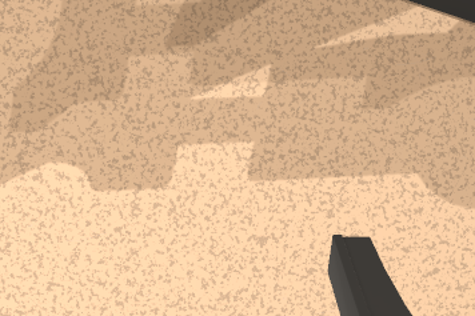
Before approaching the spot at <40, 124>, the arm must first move 2.5 centimeters to the left and 0.5 centimeters up.
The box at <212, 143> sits 4.4 centimeters from the gripper's fingertips.
